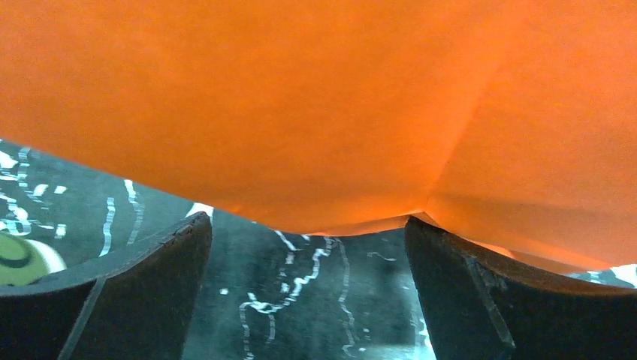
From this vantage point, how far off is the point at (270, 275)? 16.9 centimetres
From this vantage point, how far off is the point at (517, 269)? 8.5 centimetres
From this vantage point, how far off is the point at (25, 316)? 5.3 centimetres
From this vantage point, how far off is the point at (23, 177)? 18.6 centimetres
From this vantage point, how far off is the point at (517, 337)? 6.9 centimetres
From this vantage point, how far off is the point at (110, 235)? 17.7 centimetres
